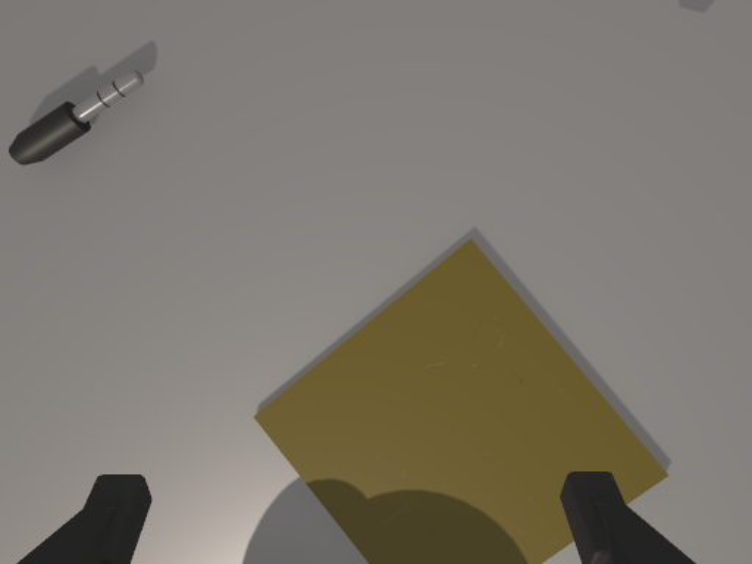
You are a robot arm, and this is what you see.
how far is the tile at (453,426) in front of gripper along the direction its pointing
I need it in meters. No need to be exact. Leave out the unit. 0.07
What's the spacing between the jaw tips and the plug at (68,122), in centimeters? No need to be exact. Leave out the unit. 18
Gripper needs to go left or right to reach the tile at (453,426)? right
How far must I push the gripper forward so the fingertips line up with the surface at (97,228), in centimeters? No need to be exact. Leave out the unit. 13
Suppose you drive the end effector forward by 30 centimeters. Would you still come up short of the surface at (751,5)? no
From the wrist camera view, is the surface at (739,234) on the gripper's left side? no
